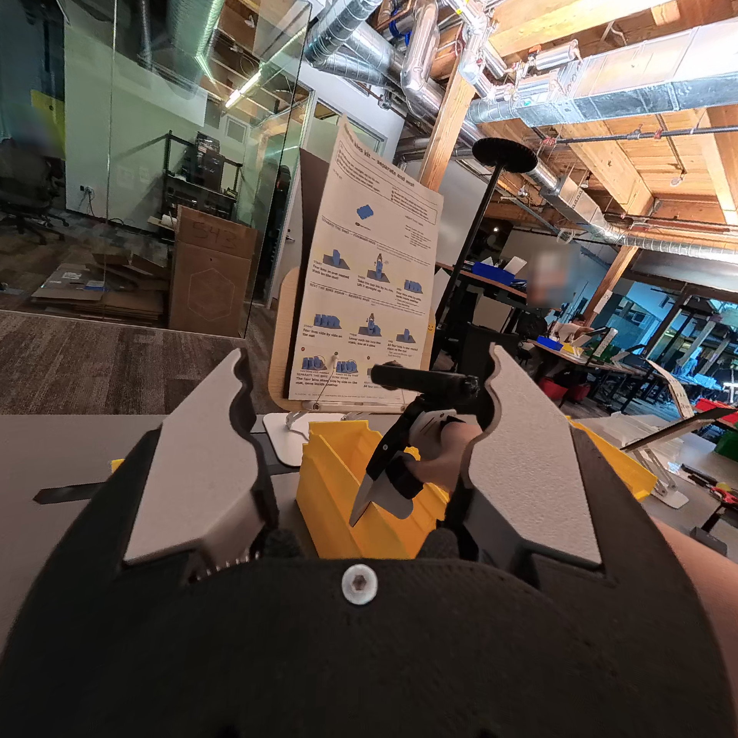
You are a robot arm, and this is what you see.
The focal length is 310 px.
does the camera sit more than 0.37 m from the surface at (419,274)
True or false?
true
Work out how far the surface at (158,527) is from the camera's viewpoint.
Depth: 6.2 cm.
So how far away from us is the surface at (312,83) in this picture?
The camera is 320.5 cm from the surface at (312,83).
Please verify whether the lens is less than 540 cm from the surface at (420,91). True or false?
true
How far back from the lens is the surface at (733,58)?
Somewhere near 168.5 cm.
